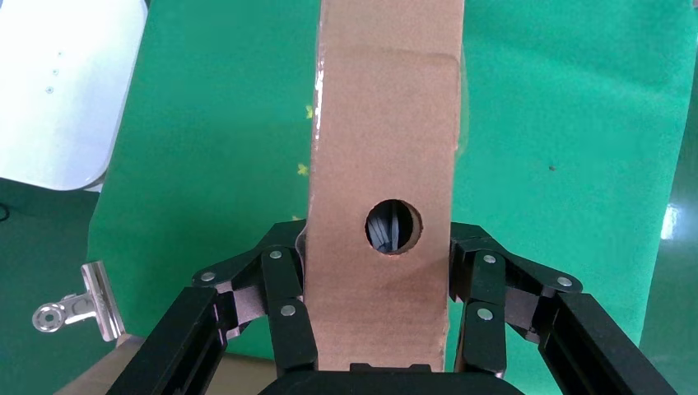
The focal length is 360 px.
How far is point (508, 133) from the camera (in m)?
0.392
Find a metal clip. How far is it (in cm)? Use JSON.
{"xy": [88, 304], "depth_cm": 32.4}
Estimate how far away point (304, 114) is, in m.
0.374
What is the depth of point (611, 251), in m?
0.391
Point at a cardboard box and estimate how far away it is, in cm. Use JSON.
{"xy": [386, 121], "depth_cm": 12.3}
